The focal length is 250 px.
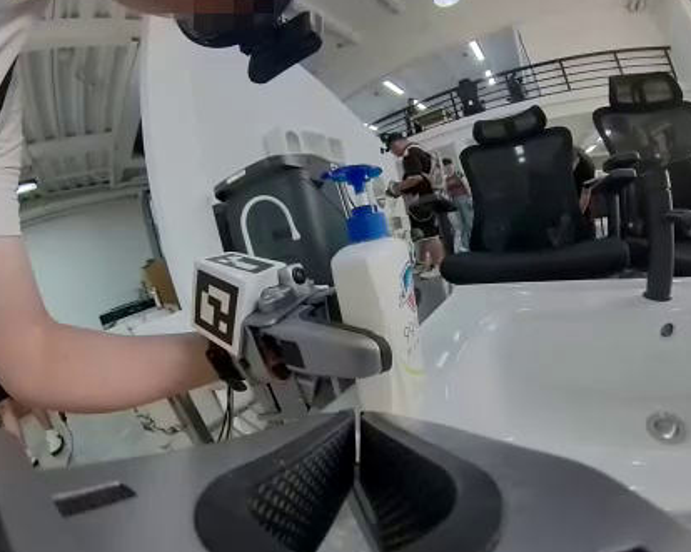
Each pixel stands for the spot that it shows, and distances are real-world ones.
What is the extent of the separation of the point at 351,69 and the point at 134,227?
235.87 inches

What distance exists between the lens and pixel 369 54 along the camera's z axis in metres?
4.978

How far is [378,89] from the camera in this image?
18.907ft

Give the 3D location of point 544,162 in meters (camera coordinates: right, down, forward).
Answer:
(0.860, -0.507, 0.865)

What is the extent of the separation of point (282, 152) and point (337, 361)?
265.8 centimetres

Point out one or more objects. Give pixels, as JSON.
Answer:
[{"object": "black tap", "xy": [660, 240]}]

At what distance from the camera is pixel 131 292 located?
3404 millimetres

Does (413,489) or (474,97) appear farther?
(474,97)

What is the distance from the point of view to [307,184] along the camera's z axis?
1.083 m

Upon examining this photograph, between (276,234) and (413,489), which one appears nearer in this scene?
(413,489)

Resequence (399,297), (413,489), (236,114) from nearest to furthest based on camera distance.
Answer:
(413,489) < (399,297) < (236,114)

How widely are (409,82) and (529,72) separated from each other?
292.4 centimetres

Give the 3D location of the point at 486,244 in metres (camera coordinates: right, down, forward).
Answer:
(0.618, -0.144, 1.012)

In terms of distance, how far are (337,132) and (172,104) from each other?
8.707ft

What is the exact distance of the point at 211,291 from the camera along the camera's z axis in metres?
0.216

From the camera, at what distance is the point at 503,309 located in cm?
35.9

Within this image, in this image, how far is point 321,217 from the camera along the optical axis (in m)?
1.124

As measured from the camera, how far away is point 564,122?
12.177ft
